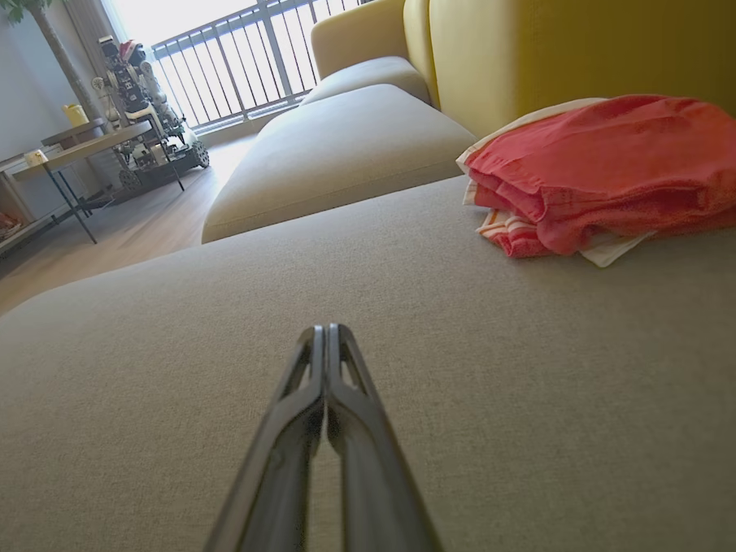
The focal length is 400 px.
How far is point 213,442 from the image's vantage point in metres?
0.235

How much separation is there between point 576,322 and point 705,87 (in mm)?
541

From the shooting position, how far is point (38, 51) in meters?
2.779

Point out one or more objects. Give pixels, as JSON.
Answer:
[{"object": "sunlit window", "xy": [182, 1]}]

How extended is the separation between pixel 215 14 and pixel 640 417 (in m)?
4.302

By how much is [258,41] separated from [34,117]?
6.426ft

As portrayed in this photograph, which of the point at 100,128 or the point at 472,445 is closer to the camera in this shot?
the point at 472,445

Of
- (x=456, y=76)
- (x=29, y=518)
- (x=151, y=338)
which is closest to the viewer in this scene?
(x=29, y=518)

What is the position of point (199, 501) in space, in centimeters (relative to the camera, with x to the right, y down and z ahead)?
(-9.0, 12.2, 21.1)

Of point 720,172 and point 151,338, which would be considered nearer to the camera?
point 720,172

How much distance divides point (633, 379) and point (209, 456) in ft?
0.754

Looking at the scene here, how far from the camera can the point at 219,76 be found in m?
3.694

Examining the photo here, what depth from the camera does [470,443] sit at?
20.7 cm

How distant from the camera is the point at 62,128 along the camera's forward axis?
2.883 metres

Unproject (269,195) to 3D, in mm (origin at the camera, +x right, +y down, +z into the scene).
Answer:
(-186, -152, 754)

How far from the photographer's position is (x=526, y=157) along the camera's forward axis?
318mm

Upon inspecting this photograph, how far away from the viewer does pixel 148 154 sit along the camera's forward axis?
2838 mm

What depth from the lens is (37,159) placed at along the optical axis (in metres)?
1.876
